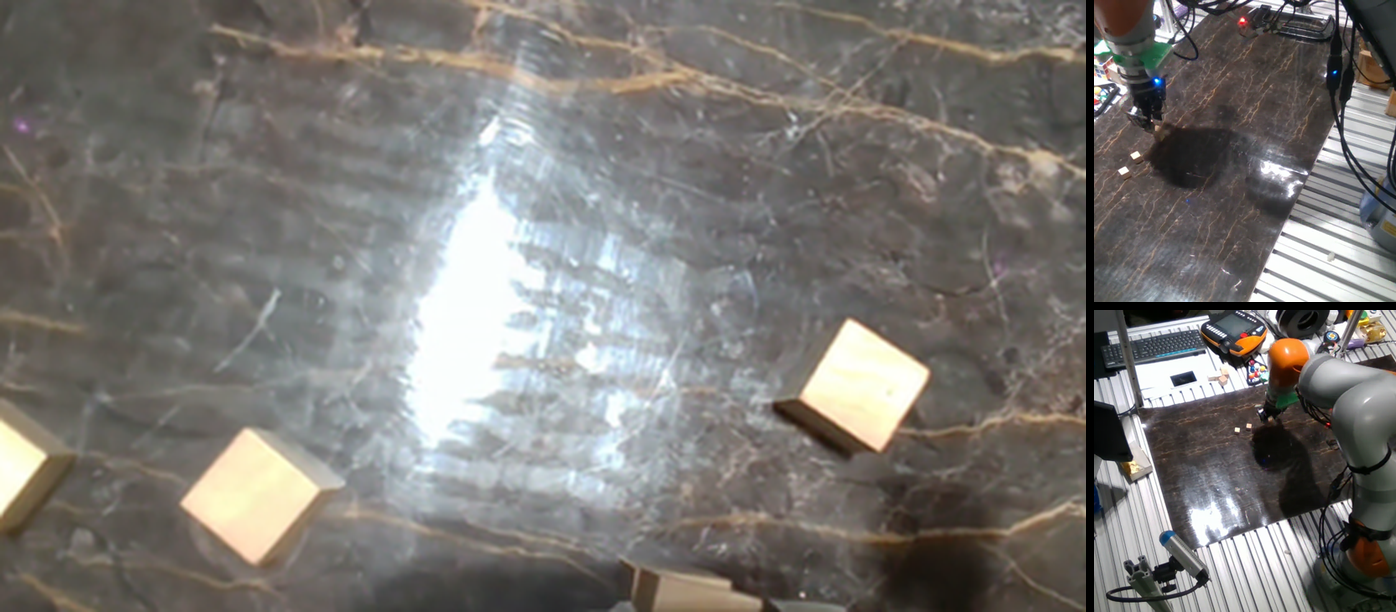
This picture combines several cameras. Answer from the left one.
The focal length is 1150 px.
Give me the depth of the spot at x=905, y=113. Report lengths in centimeters. Roughly is fine. -> 26 centimeters
Please tell me the depth of the spot at x=1026, y=186 as seen from the camera. Report lengths in centimeters. Roughly is fine. -> 26 centimeters
What's the depth to the spot at x=603, y=28? Report lengths in centimeters. Roughly is fine. -> 26 centimeters
Is the spot at x=52, y=359 out past 36 centimeters from the camera? (Y/N) -> N
Tell me the distance from the viewpoint to the spot at x=184, y=170. Report lengths in centimeters. Roughly is fine. -> 25 centimeters
Where along the depth axis is the spot at x=213, y=44, counting from the camera? Report lengths in centimeters. Roughly is fine. -> 25 centimeters
The spot at x=219, y=118: more than 57 centimeters from the lens or not? (Y/N) -> N
